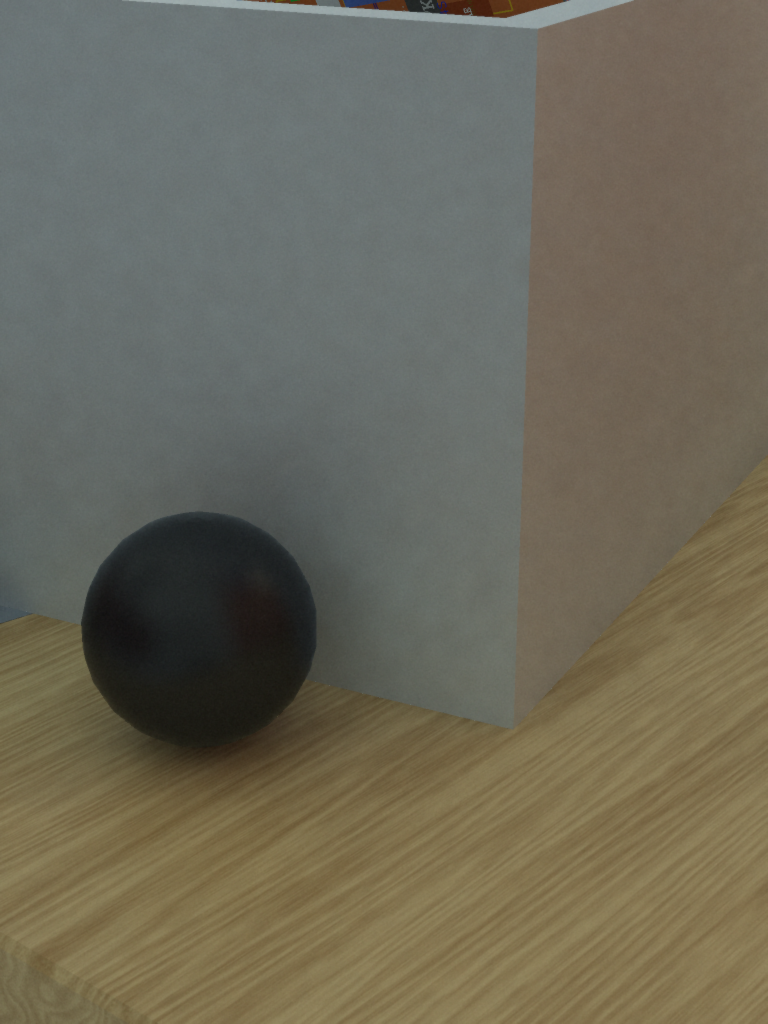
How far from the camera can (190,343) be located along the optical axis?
18.30 inches

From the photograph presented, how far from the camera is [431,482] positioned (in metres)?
0.446

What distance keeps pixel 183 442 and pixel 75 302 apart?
4.6 centimetres

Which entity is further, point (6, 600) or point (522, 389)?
point (6, 600)

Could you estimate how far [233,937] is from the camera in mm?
377

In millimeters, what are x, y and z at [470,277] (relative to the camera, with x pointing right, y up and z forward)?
(20, 54, 423)

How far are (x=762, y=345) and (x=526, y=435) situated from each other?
0.676 feet

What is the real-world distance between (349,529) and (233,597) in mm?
50

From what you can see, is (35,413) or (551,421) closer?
(551,421)

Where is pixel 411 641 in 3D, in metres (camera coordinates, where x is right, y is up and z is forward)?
(0.007, -0.033, 0.464)

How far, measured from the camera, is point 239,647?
421mm

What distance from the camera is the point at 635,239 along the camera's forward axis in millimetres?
477

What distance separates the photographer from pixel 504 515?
440 mm

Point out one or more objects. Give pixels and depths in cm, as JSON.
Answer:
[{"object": "ball", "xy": [199, 629], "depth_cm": 41.9}]

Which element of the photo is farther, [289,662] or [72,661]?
[72,661]

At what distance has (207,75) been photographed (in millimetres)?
437

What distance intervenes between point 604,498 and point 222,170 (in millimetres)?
134

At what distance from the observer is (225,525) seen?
17.14 inches
